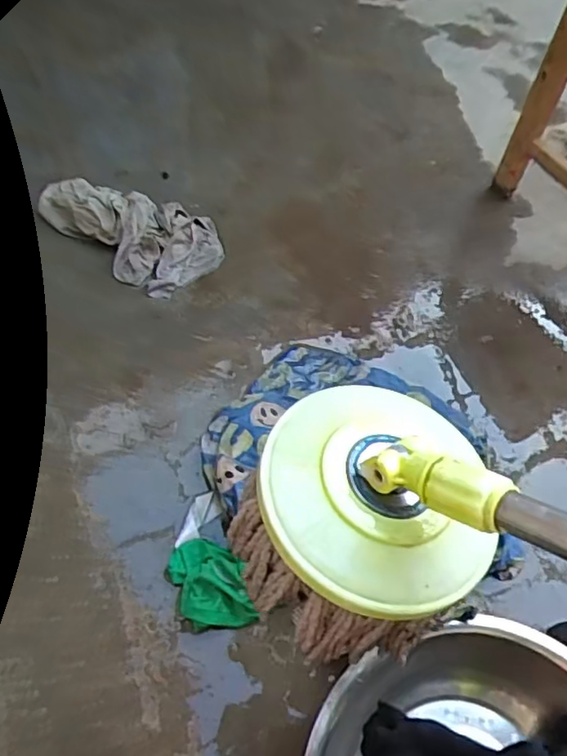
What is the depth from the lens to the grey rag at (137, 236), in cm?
94.2
